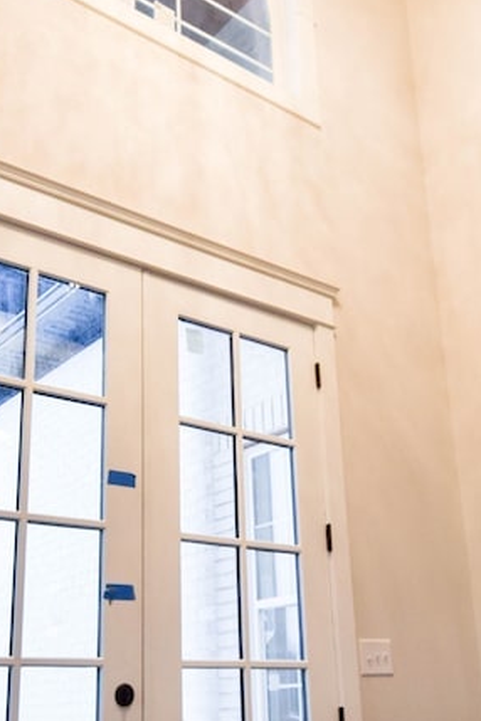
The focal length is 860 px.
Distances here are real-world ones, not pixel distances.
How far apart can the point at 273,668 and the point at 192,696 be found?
354 mm

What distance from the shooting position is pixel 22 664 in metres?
2.38

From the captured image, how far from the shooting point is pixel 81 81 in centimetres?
327

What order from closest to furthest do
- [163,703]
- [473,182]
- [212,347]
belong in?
[163,703] → [212,347] → [473,182]

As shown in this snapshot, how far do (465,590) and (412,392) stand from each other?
0.90 m

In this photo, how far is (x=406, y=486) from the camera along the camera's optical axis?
3.65 metres

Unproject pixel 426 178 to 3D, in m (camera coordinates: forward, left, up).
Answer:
(4.47, -0.93, 0.89)

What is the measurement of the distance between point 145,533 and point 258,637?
0.58 m

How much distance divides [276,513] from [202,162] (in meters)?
1.41

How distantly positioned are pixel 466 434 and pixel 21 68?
236cm

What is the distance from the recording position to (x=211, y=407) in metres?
3.17

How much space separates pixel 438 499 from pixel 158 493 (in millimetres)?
1451

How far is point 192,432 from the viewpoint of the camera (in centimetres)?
308

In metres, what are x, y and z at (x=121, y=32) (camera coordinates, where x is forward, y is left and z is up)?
(3.49, 0.45, 1.24)

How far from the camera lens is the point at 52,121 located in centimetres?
311

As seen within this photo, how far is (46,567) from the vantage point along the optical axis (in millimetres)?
2541

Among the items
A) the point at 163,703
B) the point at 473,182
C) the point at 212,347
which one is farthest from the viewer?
the point at 473,182

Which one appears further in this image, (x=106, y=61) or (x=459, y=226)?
(x=459, y=226)

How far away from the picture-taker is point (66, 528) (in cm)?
262

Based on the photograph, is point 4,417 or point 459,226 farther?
point 459,226

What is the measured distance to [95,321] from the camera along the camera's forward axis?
9.71 ft

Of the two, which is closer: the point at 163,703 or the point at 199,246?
the point at 163,703

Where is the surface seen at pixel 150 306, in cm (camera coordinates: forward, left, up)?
(312, 32, 18)
